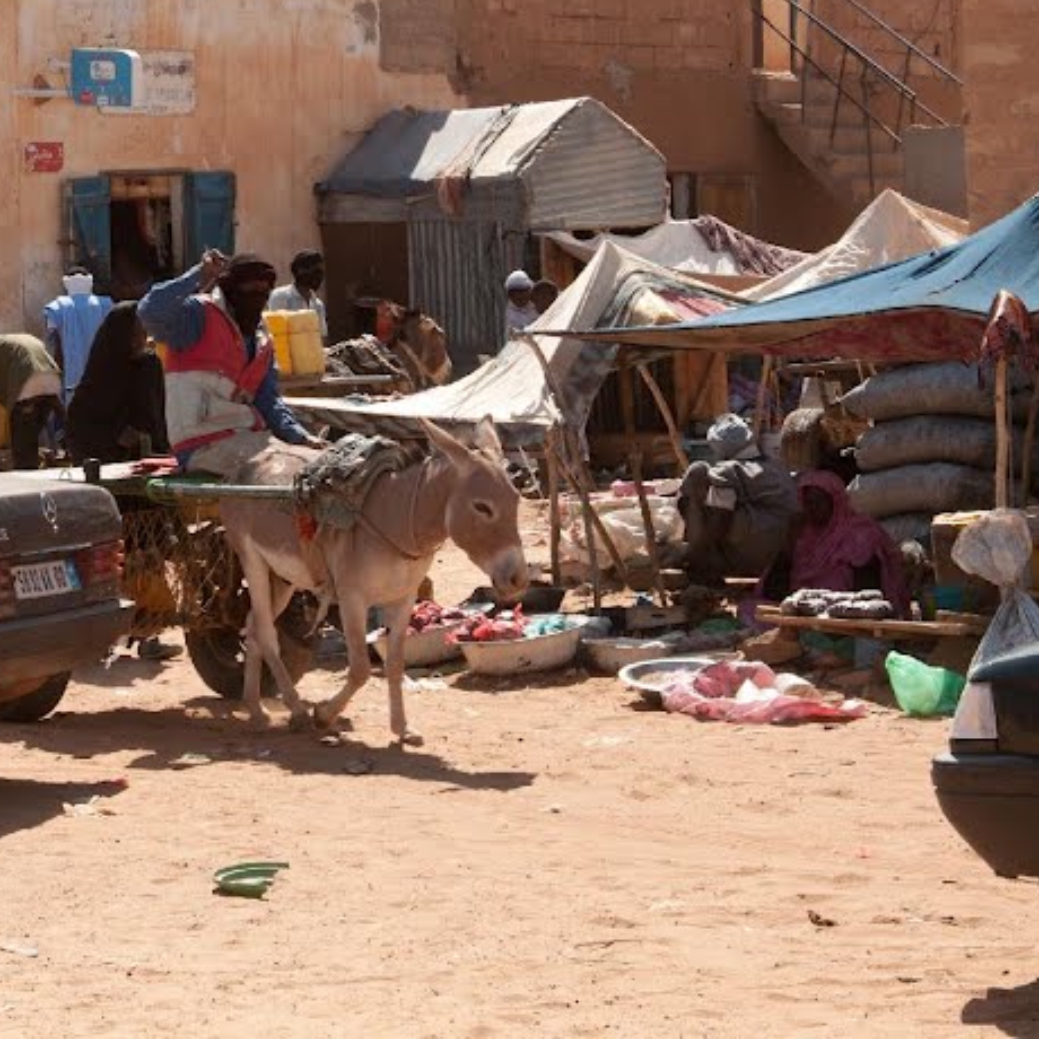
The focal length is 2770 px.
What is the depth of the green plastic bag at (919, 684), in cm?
1142.2
